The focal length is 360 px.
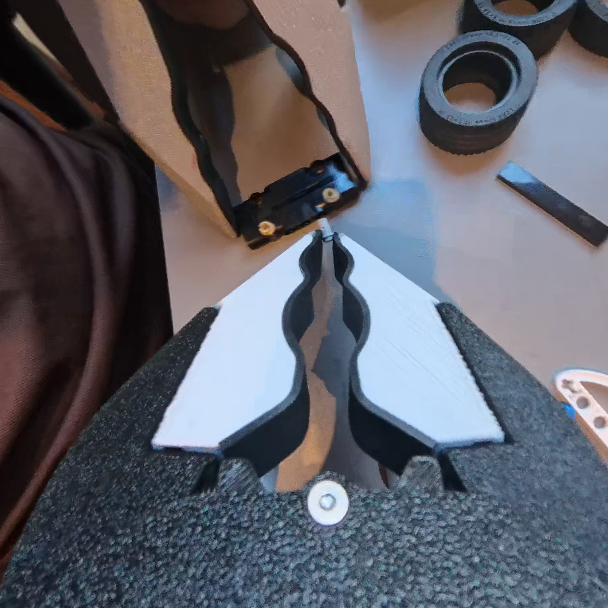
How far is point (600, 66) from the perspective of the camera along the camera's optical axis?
5.22 inches

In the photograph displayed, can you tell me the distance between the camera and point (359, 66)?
164 millimetres

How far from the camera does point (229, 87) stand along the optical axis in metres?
0.184

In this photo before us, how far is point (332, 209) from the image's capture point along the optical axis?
0.160m

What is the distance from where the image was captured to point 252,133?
0.178 m

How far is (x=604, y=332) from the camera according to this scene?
0.418 feet

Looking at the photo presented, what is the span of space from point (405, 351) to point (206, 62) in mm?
196

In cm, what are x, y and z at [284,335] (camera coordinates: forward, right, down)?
(8.8, -0.4, 0.7)

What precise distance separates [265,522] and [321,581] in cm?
1.0

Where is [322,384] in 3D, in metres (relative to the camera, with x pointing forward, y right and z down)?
(0.157, 0.009, 0.034)

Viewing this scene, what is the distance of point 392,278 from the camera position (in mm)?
105

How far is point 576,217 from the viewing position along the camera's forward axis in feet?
0.426

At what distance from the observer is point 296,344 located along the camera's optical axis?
0.092 metres

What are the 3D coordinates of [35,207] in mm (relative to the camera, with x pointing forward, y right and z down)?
(219, -156, -59)

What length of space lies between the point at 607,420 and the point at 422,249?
3.57 inches

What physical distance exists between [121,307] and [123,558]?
0.693 ft
